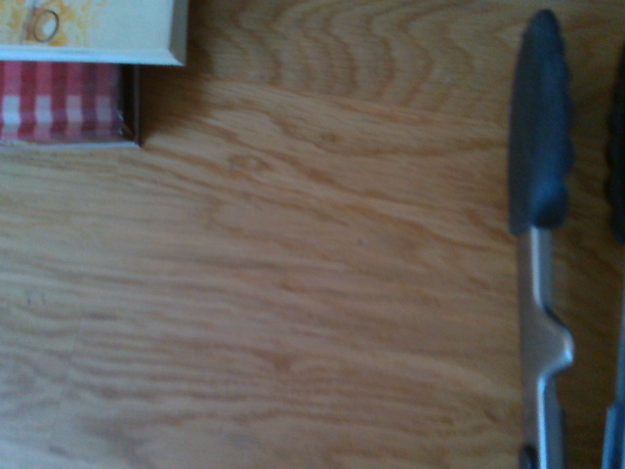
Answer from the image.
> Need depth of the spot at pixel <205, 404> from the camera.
22 centimeters
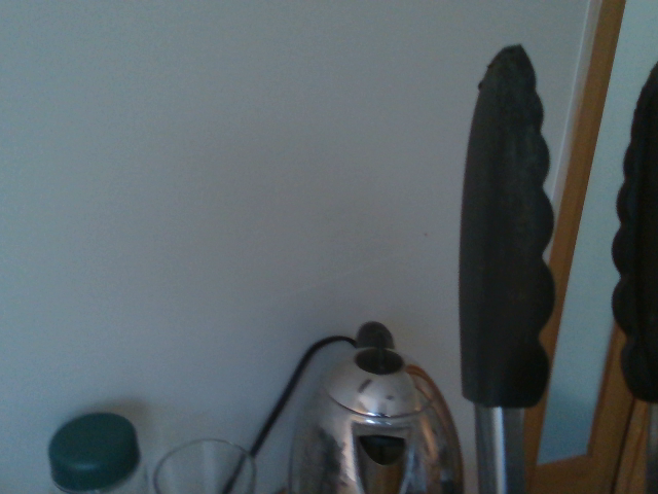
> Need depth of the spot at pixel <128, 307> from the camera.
49 centimeters
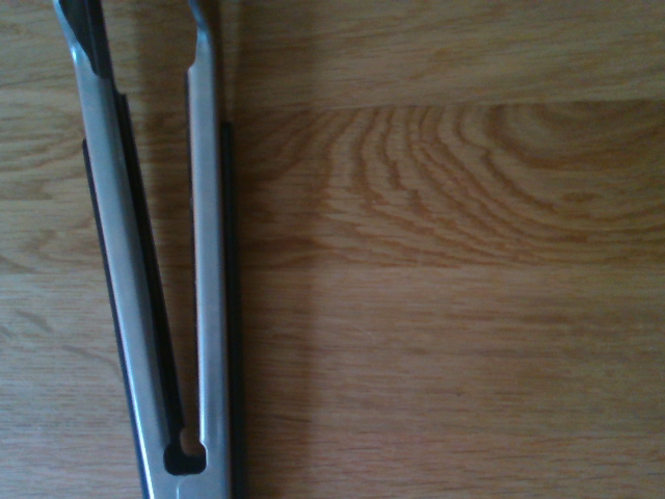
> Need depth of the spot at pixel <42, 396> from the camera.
20 centimeters
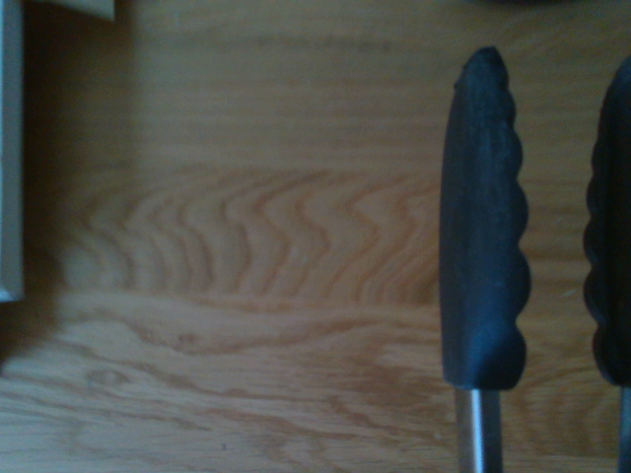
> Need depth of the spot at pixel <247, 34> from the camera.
26 centimeters
